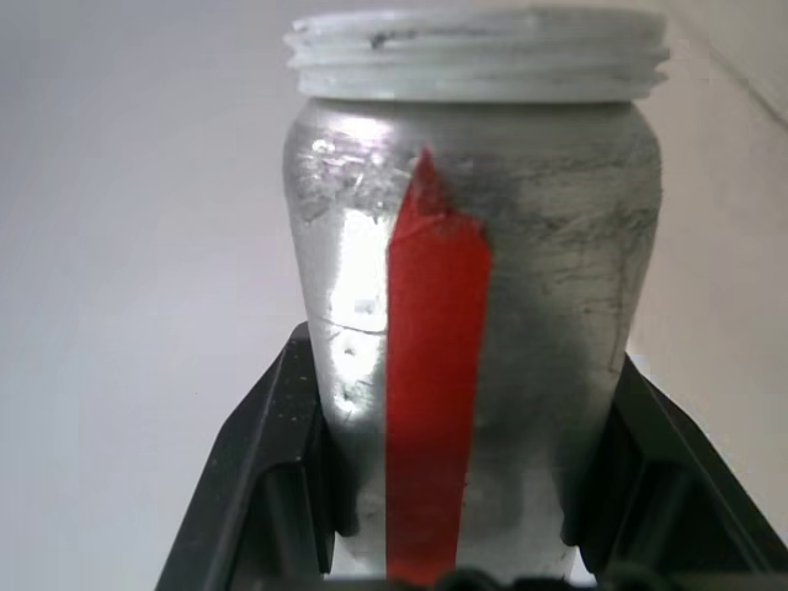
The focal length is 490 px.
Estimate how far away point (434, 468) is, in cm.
6.1
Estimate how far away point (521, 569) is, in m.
0.072
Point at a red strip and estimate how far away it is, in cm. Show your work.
Location: (438, 253)
Endpoints: (387, 366), (477, 368)
Apparent size = √((477 - 387)² + (368 - 366)²) = 90 px
Real size ≈ 1.0 cm
Depth = focal length · real size / apparent size = 490 · 1.0 / 90 = 5.4 cm
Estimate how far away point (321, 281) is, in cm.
5.8
